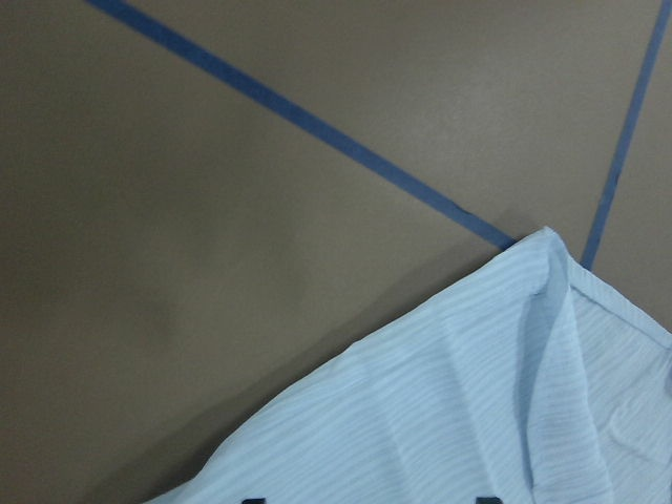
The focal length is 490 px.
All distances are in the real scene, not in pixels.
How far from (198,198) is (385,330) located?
4.38 inches

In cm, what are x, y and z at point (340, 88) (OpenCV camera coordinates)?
(0.2, -8.7, 25.6)

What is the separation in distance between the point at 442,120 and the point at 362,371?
0.145 meters

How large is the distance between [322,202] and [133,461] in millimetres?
147

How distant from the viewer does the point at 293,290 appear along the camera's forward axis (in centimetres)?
24.2

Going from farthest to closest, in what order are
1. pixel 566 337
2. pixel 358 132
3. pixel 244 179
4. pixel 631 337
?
pixel 631 337, pixel 566 337, pixel 358 132, pixel 244 179

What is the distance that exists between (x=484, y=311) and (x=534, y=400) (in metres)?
0.064

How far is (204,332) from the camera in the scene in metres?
0.227

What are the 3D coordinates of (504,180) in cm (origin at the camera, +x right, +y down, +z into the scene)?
(9.8, -4.4, 28.6)

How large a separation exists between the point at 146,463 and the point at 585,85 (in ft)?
1.101

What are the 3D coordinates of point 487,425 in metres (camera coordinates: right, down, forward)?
(0.083, 0.093, 0.267)

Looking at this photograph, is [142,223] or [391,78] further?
[391,78]

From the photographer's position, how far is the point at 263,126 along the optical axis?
0.240m

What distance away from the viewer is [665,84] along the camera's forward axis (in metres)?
0.344

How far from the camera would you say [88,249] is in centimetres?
21.2

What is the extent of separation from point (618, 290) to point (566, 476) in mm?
120

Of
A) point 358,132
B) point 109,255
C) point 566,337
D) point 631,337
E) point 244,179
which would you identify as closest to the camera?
point 109,255

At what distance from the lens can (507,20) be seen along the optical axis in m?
0.300

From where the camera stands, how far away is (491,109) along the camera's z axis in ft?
0.948

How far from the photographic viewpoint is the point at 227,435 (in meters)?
0.228

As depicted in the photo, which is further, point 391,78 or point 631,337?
point 631,337

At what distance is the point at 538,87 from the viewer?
11.98 inches

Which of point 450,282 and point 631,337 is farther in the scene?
point 631,337
